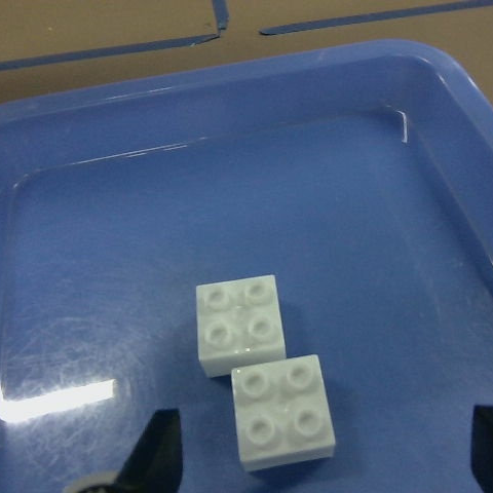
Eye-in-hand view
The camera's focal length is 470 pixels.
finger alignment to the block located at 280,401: left 1.5 cm; up 0.5 cm
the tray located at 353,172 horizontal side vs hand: right
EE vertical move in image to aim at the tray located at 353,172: up
